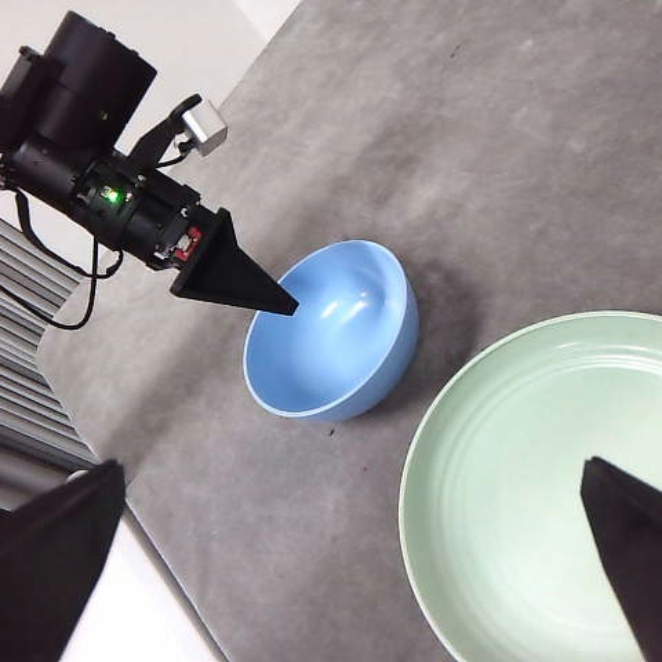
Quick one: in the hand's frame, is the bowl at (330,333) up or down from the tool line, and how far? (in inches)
Go 4.0 in down.
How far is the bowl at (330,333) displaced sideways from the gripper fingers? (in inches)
I'd say 0.7 in to the left.
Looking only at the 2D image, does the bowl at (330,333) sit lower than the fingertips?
No.
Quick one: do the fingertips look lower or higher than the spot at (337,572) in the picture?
The fingertips are higher in the picture.
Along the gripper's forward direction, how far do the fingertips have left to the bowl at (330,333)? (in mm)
336 mm.
